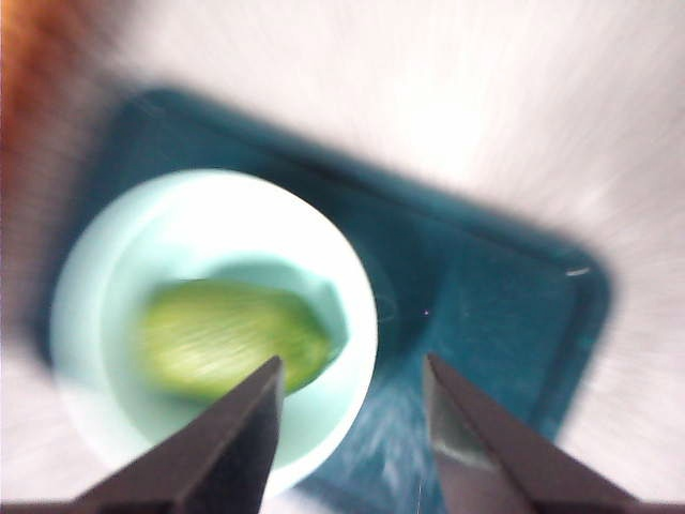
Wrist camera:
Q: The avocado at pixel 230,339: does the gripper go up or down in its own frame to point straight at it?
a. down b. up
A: a.
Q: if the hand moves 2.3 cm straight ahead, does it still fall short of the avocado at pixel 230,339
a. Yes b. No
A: a.
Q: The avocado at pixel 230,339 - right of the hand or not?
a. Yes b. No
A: b.
